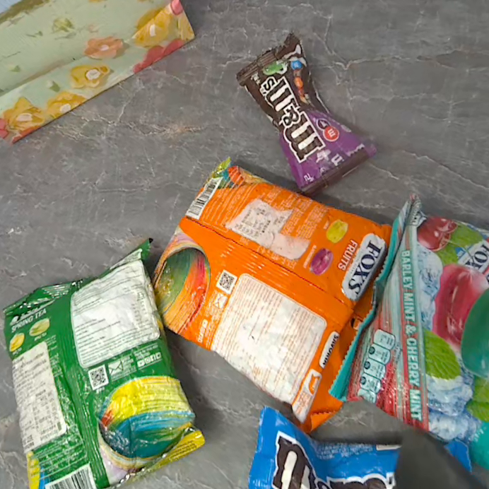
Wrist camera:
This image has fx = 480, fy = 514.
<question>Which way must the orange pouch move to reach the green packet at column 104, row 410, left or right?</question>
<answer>Left.</answer>
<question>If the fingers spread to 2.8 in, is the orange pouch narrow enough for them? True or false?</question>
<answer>False.</answer>
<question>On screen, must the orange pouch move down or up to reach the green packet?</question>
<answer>Down.</answer>
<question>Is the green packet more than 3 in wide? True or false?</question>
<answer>True.</answer>
